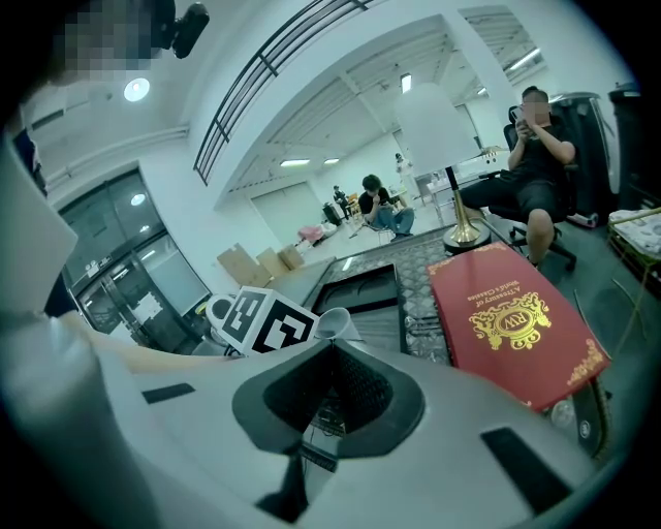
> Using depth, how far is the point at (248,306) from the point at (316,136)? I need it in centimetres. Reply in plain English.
The direct distance between the point at (248,306) and the point at (316,136) works out to 451.0 centimetres.
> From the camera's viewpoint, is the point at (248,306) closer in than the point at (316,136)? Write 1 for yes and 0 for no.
1
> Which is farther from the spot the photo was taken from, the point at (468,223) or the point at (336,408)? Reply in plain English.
Of the point at (468,223) and the point at (336,408), the one with the larger depth is the point at (468,223).
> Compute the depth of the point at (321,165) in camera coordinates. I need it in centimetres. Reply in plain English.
From the lens, the point at (321,165) is about 547.8 centimetres away.
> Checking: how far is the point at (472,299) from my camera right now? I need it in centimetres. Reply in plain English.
Judging by eye, the point at (472,299) is 17.4 centimetres from the camera.
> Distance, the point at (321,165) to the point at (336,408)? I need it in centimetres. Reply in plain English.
The real-world distance between the point at (321,165) and the point at (336,408) is approximately 666.7 centimetres.
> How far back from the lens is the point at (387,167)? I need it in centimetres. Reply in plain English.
The point at (387,167) lies at roughly 502.7 centimetres from the camera.
